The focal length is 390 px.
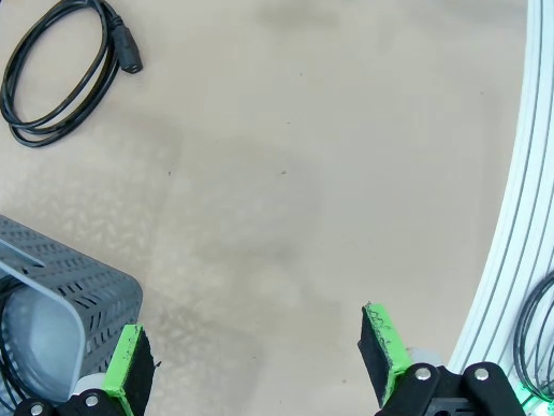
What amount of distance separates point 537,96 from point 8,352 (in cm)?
76.9

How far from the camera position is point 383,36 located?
0.328 metres

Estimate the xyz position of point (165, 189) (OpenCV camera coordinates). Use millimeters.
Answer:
(-99, -16, 338)

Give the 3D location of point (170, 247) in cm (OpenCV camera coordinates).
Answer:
(-9.6, 3.6, 33.8)

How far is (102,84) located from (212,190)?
15.0cm

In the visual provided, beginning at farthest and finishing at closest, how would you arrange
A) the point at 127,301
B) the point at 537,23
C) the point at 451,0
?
the point at 537,23 → the point at 451,0 → the point at 127,301

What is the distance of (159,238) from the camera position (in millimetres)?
339

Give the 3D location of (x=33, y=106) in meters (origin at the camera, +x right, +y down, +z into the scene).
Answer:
(-0.253, -0.106, 0.341)

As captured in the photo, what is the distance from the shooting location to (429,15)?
32.6cm

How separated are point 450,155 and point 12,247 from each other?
0.389 meters

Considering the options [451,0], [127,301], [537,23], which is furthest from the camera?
[537,23]

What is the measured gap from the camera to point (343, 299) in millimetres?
334

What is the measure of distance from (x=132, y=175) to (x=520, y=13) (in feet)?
1.424

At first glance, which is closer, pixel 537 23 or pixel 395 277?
pixel 395 277

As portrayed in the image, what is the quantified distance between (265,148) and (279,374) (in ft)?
0.673

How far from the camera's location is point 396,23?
1.075ft

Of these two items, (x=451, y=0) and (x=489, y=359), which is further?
(x=489, y=359)

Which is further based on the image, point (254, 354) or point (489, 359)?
point (489, 359)

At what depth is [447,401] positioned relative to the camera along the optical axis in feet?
0.287

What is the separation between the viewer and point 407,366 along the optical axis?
0.319ft

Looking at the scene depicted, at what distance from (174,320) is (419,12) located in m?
0.374

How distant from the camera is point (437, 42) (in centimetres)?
32.7

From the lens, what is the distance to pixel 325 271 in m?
0.334
